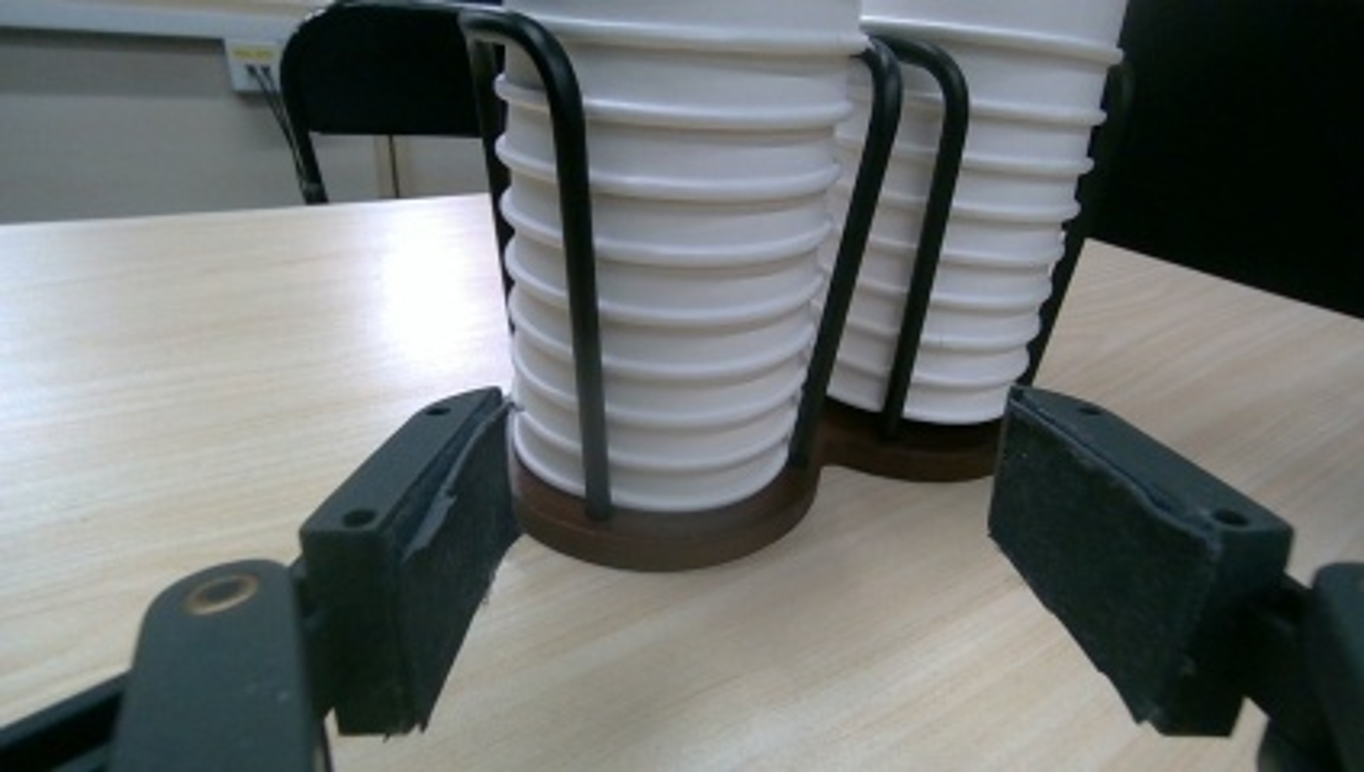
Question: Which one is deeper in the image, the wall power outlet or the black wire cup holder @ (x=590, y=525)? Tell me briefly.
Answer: Looks like the wall power outlet.

